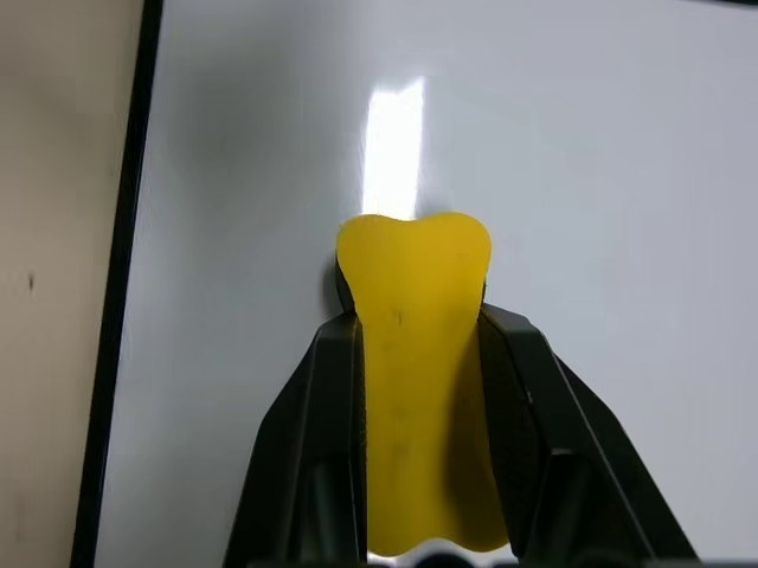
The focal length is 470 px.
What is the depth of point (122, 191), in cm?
11.2
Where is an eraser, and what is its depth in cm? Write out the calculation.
Location: (419, 355)
Opposite edges: (412, 220), (430, 537)
Apparent size = √((430 − 412)² + (537 − 220)²) = 318 px
Actual size ≈ 6.1 cm
Depth = focal length × actual size ÷ apparent size = 470 × 6.1 ÷ 318 = 9.0 cm
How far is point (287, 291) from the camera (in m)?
0.12
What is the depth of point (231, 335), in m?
0.11
